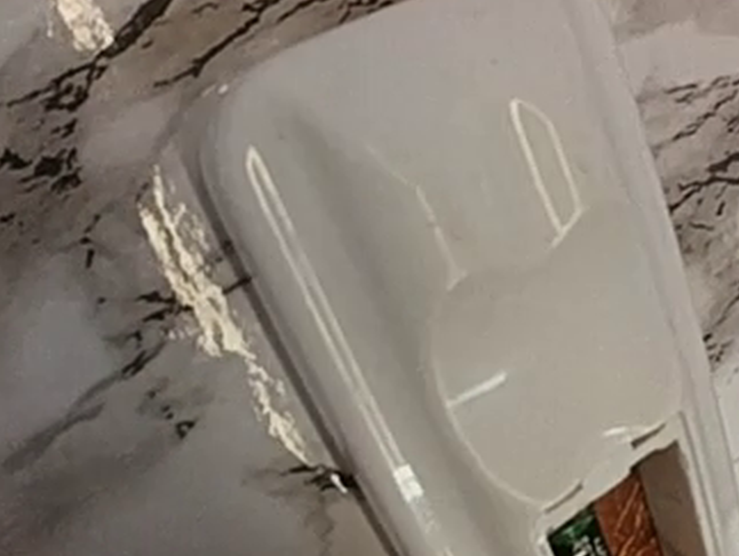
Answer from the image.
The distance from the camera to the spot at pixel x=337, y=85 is 0.07 meters.
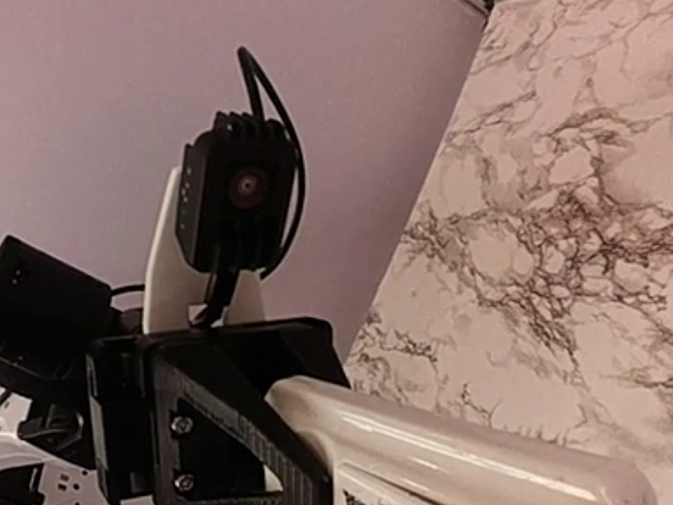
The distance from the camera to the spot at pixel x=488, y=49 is 0.77 meters.
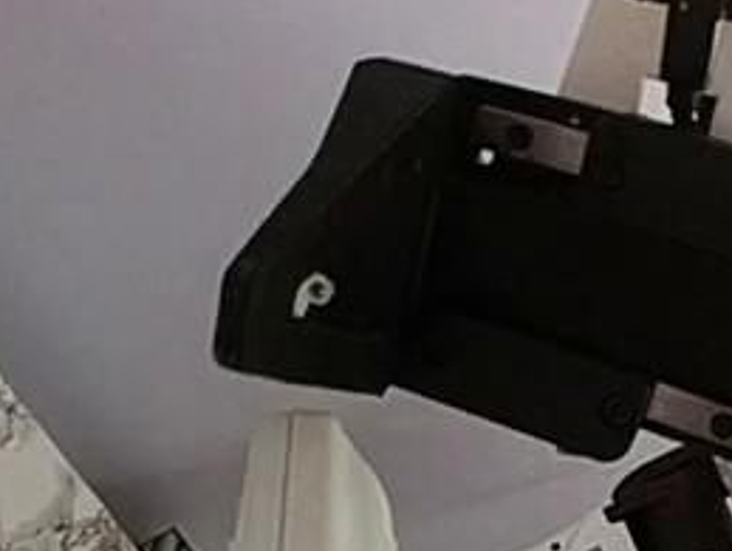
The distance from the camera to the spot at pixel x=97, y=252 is 0.68 meters.
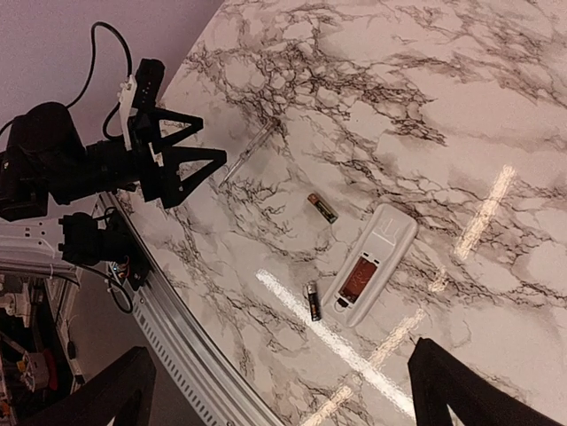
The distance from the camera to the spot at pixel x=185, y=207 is 0.49 meters.
